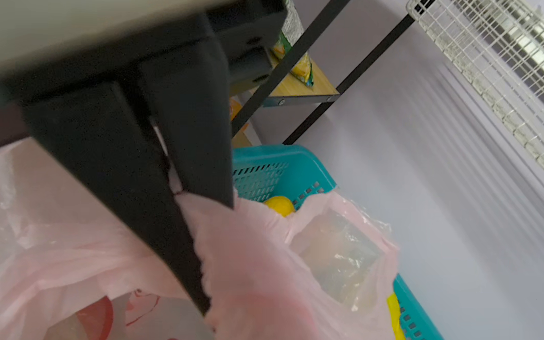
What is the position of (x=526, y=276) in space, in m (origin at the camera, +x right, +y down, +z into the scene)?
(0.305, 0.119, 0.397)

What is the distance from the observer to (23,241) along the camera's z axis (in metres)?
0.123

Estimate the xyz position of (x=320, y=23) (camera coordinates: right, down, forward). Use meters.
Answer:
(0.041, -0.113, 0.287)

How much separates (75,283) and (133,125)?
0.070 metres

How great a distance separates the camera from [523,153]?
40.6cm

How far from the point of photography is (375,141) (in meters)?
0.530

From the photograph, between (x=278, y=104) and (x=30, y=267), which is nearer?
(x=30, y=267)

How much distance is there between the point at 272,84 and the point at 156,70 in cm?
24.3

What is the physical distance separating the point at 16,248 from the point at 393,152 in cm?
47.7

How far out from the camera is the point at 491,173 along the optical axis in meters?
0.428

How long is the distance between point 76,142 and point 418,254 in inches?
19.11

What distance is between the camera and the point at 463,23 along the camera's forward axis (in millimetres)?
440

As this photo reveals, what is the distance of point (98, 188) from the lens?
8.8cm

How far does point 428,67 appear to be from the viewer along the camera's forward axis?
48.6 centimetres

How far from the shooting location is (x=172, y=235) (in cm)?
9.7

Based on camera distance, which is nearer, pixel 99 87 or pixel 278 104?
pixel 99 87

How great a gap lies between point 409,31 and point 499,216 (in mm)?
273

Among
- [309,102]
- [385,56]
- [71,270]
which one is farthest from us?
[385,56]

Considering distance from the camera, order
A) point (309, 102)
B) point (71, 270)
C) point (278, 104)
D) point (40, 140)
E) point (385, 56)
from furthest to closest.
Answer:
point (385, 56) > point (309, 102) > point (278, 104) > point (71, 270) > point (40, 140)

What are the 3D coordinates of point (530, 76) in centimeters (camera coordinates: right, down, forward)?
(29.8, -10.0, 38.8)

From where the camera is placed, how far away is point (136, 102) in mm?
94

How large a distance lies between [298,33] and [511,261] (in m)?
0.360

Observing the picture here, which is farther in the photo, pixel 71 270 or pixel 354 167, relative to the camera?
pixel 354 167
